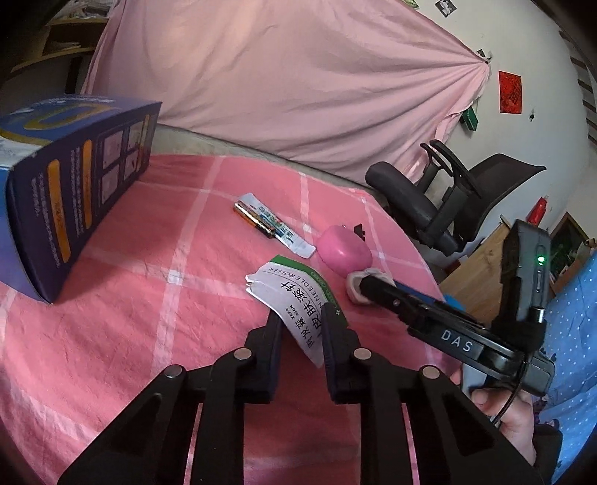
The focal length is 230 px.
pixel (411, 209) depth (from camera) - 65.3 centimeters
viewer distance to pixel (270, 251) - 17.8 centimeters
viewer distance to pixel (227, 140) - 97.5 centimeters
pixel (319, 269) depth estimate - 19.6 centimeters
depth at pixel (321, 140) - 101.5 centimeters
estimated depth of pixel (208, 254) - 14.3 centimeters
distance camera to pixel (432, 166) - 94.5 centimeters
